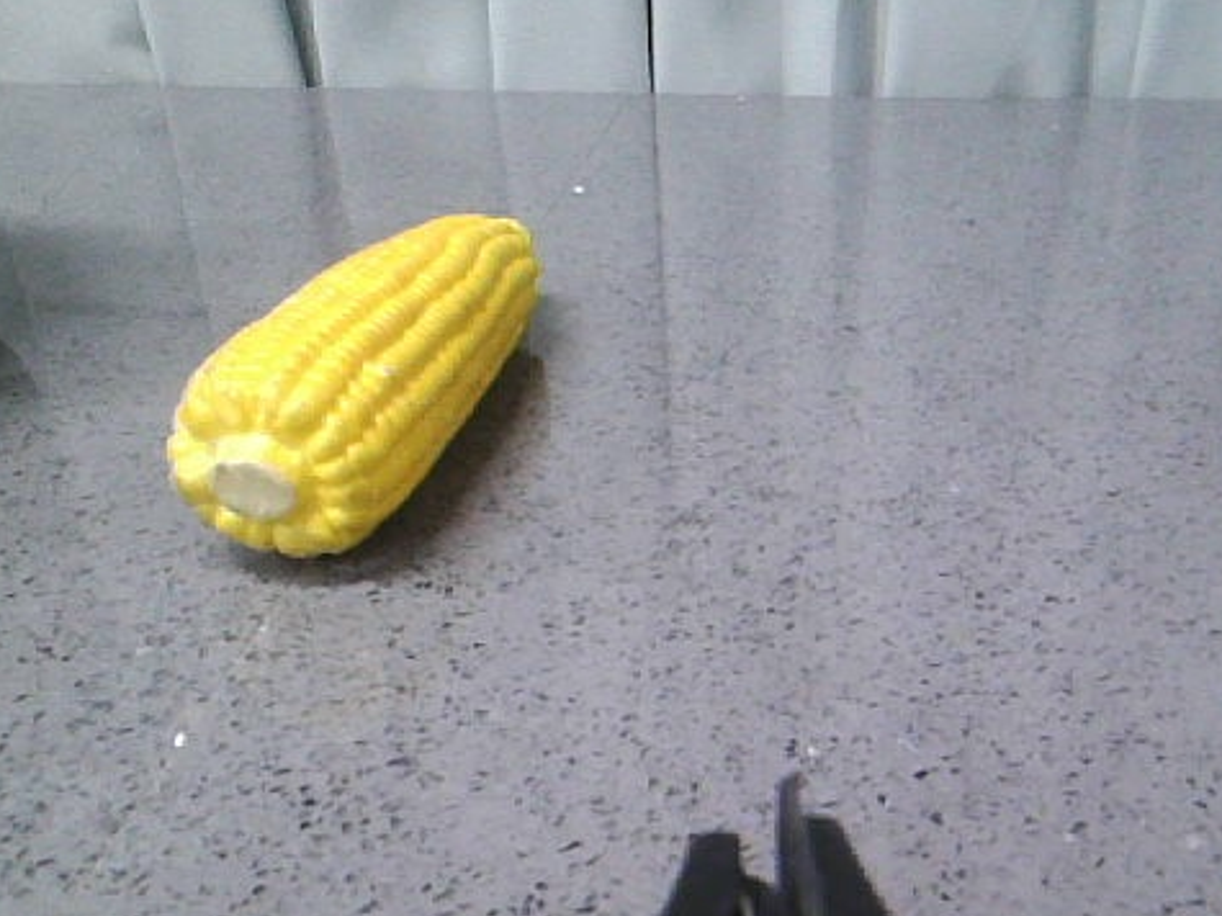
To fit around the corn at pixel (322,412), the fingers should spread 5 cm.
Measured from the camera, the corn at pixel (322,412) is 27 cm away.
